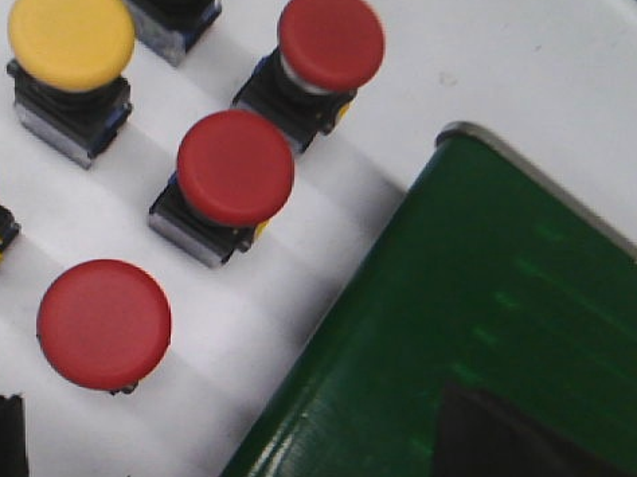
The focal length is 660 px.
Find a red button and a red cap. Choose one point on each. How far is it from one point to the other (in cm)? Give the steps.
Red button: pixel (102, 325), depth ≈ 19.3 cm
Red cap: pixel (329, 31), depth ≈ 22.6 cm
Gap in the image plane ≈ 12.1 cm
Depth gap = 22.6 − 19.3 = 3.3 cm
Straight-line distance = √(gap in the image plane² + depth gap²) = √(12.1² + 3.3²) = 12.5 cm
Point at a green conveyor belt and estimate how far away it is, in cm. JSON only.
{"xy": [488, 289], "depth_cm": 22.9}
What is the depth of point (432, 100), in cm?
31.7
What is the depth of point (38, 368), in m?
0.26
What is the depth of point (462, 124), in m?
0.24
